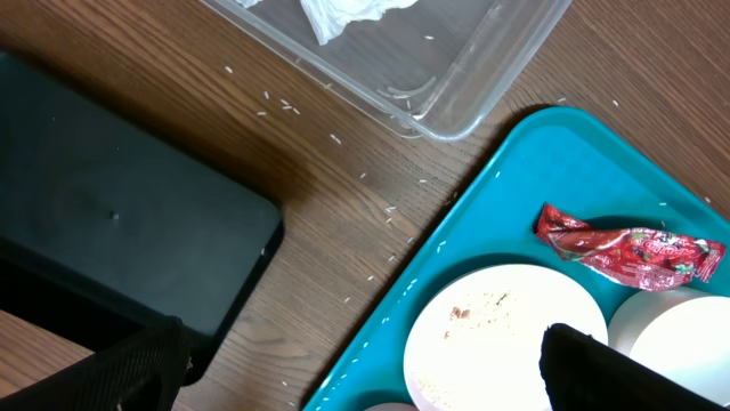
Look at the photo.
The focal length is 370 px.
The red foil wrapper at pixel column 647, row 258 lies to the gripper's right.
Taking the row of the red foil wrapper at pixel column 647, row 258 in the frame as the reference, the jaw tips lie below it.
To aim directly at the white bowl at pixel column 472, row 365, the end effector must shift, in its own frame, down.
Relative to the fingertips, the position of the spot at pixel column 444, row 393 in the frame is lower.
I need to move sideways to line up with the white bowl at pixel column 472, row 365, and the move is 4 inches right.
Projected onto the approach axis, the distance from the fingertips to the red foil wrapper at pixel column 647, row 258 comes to 7 inches.
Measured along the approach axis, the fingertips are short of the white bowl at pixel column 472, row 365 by 7 inches.
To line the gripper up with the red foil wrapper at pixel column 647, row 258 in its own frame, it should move 9 inches right and 4 inches down.
